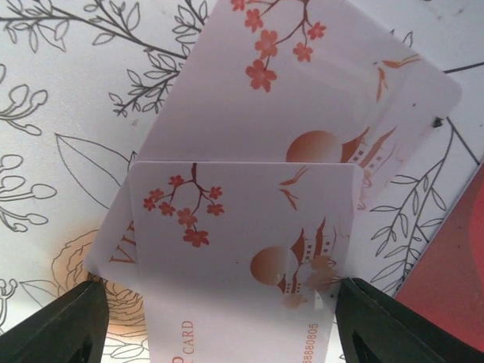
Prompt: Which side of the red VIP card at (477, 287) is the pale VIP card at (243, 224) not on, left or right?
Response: right

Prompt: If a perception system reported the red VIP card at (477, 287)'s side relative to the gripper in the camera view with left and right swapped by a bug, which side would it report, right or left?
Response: left

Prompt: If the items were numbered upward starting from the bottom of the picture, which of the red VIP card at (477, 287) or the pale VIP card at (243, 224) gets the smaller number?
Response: the red VIP card

